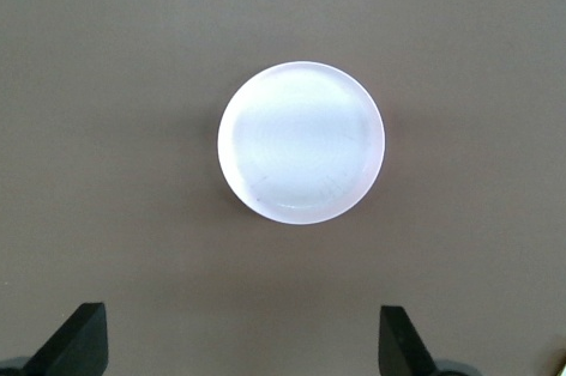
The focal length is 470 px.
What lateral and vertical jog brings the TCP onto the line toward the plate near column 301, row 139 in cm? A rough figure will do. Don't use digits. four centimetres to the right and three centimetres up
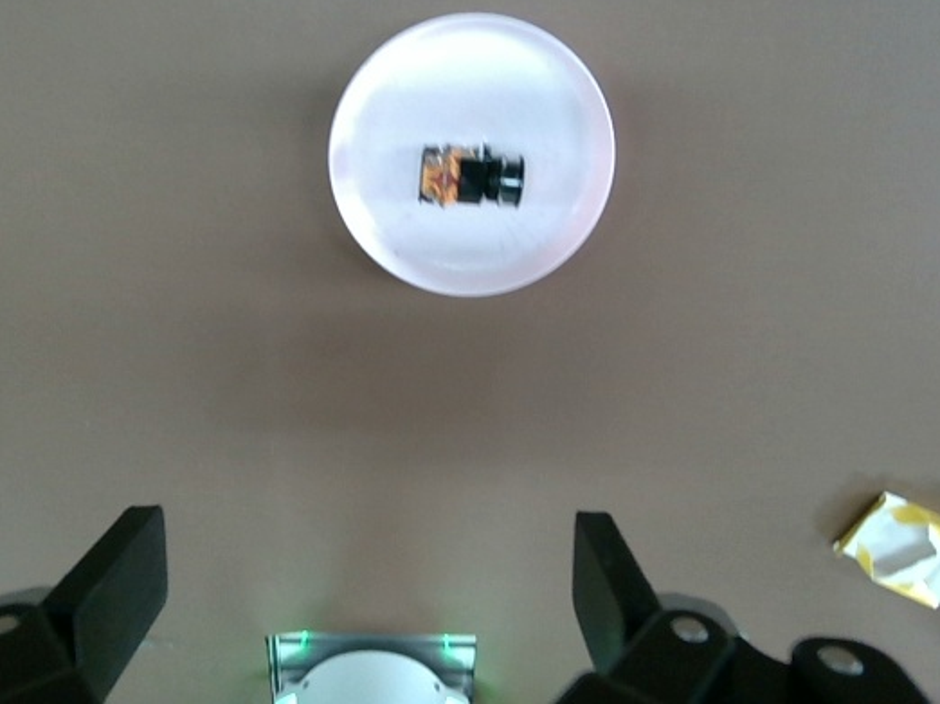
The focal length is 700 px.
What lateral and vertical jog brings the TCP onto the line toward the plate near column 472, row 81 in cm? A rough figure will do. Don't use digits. five centimetres to the right and fifteen centimetres up
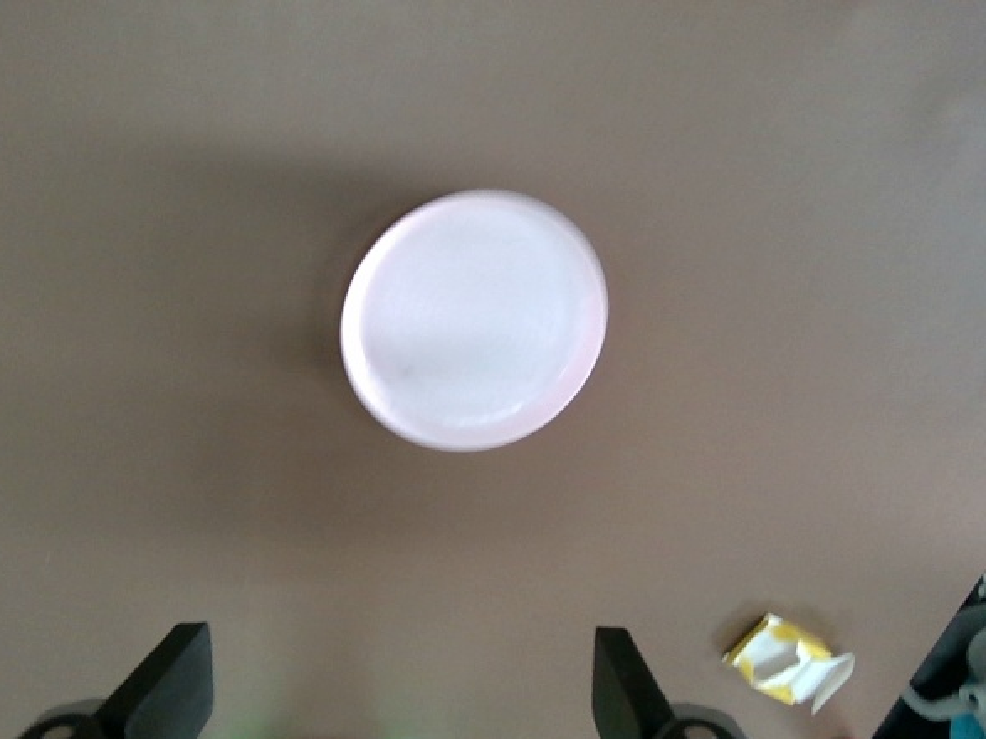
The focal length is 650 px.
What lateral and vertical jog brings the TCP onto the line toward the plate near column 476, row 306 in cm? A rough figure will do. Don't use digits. three centimetres to the right and nine centimetres up
